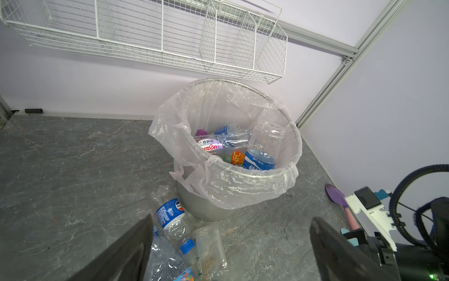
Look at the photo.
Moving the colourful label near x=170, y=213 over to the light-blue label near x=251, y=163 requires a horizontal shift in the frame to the right.
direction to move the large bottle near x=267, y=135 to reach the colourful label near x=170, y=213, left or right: left
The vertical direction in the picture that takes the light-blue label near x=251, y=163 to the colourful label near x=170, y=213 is down.
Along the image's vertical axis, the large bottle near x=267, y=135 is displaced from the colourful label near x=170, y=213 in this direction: up.
